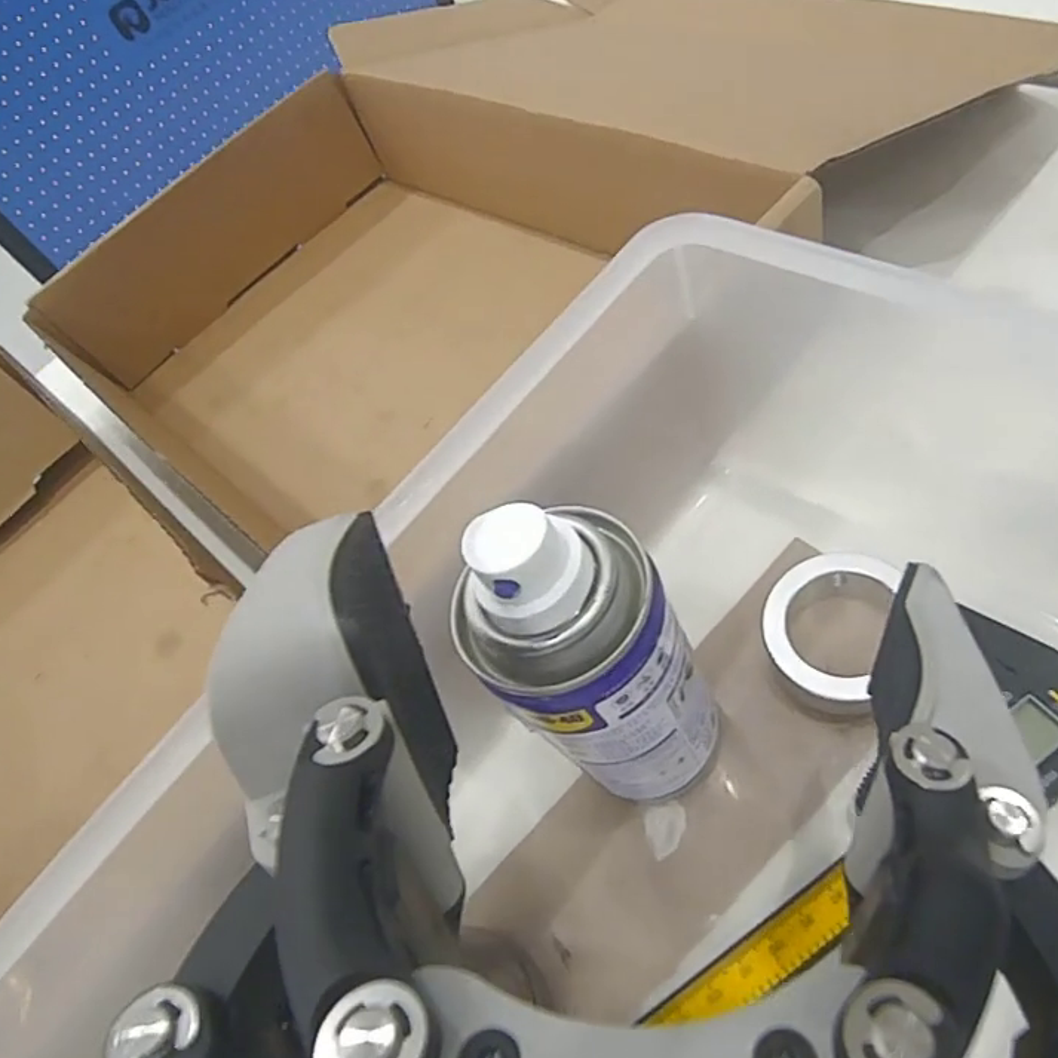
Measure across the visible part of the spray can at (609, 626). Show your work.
Physical size: about 4.1 cm
Edge pixels: (518, 718), (660, 576)
Apparent size = sqrt((660 - 518)^2 + (718 - 576)^2) = 201 px
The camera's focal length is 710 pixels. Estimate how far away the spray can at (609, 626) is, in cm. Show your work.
Depth = focal length * physical size / apparent size = 710 * 4.1 / 201 = 14.5 cm
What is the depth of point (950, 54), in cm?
36.3
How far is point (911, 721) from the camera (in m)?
0.097
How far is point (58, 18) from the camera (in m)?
1.575
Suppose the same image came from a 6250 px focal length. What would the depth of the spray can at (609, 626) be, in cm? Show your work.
Depth = focal length * physical size / apparent size = 6250 * 4.1 / 201 = 127.5 cm
